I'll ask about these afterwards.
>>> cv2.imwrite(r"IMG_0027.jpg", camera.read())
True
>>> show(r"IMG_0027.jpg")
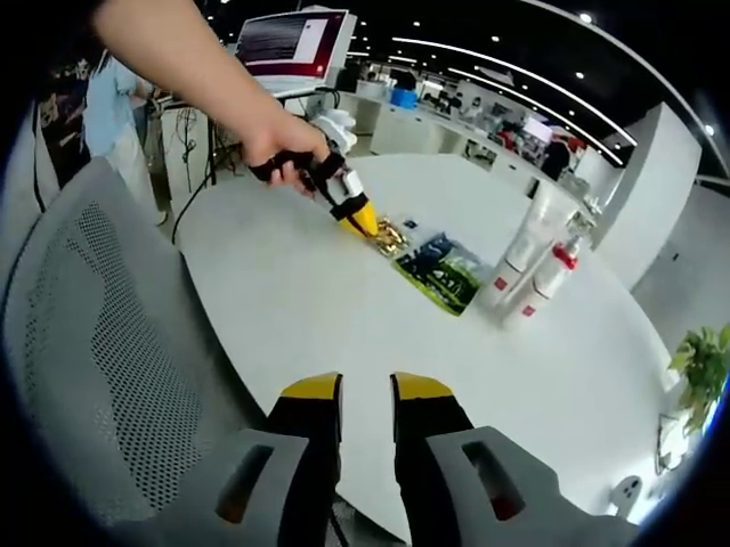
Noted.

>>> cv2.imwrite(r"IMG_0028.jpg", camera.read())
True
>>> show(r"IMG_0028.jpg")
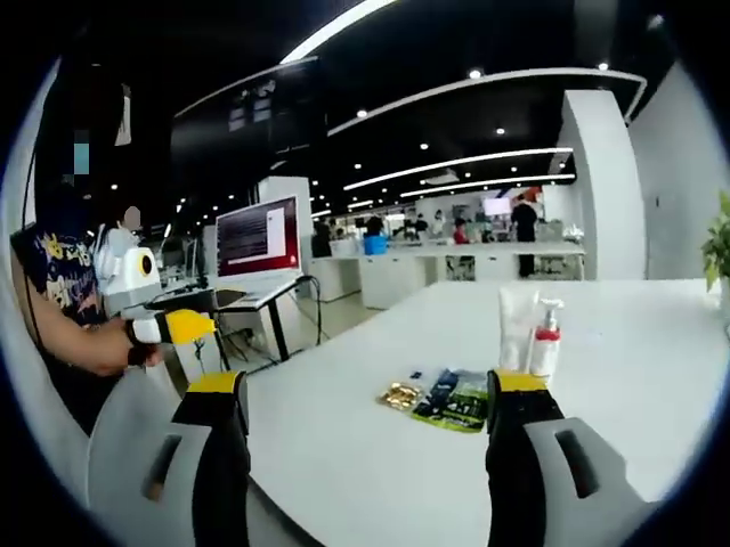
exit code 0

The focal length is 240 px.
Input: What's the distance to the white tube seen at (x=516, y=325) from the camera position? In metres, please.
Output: Somewhere near 0.277 m.
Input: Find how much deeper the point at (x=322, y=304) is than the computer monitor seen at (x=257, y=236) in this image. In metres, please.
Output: It's 3.130 m deeper.
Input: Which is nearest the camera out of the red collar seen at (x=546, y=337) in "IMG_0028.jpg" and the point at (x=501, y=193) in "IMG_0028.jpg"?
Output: The red collar seen at (x=546, y=337) in "IMG_0028.jpg" is closer.
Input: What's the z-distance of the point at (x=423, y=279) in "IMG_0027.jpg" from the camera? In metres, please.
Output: Roughly 0.318 m from the viewpoint.
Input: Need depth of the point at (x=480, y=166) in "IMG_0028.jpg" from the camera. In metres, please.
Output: 4.637 m.
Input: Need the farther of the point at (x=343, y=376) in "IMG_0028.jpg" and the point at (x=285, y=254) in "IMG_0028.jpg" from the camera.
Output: The point at (x=285, y=254) in "IMG_0028.jpg", by depth.
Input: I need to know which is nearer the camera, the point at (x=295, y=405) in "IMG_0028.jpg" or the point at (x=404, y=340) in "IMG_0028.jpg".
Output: It's the point at (x=295, y=405) in "IMG_0028.jpg".
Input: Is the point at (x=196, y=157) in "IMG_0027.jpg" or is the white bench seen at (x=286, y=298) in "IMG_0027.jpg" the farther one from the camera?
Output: The point at (x=196, y=157) in "IMG_0027.jpg" is the more distant one.
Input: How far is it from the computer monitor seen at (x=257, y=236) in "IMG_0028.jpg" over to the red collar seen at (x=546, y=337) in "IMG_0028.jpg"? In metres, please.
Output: That's roughly 0.770 m.
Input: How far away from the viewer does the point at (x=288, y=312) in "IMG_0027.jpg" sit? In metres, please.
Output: Maybe 0.238 m.
